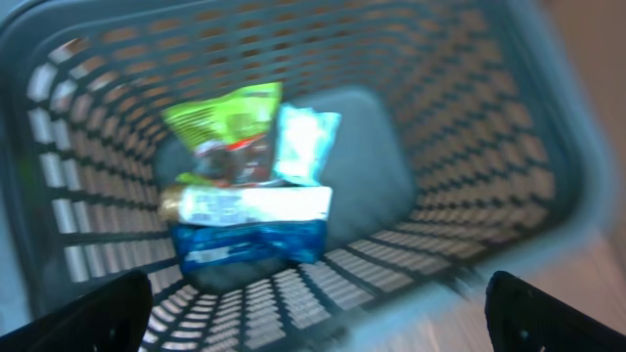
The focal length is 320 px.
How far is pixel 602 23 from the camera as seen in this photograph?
51.8 cm

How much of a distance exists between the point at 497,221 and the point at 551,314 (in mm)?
292

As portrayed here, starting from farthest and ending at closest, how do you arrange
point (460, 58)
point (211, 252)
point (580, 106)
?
point (211, 252), point (460, 58), point (580, 106)

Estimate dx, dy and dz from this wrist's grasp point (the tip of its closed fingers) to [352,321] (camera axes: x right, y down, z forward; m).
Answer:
(0.027, 0.065, 0.121)

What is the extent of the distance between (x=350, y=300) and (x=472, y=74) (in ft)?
0.845

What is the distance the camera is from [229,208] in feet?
1.320

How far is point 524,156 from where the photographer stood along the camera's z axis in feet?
0.993

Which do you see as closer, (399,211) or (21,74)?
(21,74)

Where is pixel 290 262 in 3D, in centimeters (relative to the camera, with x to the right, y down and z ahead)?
(-3.3, 11.6, 43.1)

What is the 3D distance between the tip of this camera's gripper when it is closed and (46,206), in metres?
0.212

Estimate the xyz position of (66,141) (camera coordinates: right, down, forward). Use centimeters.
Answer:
(-19.9, -2.9, 25.3)

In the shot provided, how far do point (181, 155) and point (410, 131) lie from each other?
32.9 centimetres

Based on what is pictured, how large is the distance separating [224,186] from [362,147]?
0.219m

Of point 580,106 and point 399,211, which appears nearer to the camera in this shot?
point 580,106

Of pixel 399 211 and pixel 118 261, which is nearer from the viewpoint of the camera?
pixel 118 261

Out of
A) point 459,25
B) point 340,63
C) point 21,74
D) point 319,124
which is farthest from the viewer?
point 319,124

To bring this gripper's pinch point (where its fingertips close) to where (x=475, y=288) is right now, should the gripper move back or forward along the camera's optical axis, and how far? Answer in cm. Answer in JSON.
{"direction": "forward", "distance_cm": 13.1}

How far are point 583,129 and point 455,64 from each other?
5.50 inches

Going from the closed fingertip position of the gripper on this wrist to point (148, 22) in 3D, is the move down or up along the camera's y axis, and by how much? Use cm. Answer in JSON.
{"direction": "up", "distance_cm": 16.1}

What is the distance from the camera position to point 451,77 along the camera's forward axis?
359mm

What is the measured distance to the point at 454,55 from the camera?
13.34 inches

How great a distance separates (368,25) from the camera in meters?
0.364

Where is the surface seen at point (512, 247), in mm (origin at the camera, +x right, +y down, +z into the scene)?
(161, 58, 257)

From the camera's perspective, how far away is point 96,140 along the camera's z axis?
29.7 cm

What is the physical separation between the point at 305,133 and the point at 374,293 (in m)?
0.257

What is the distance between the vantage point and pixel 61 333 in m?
0.063

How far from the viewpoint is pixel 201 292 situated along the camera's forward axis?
0.399 metres
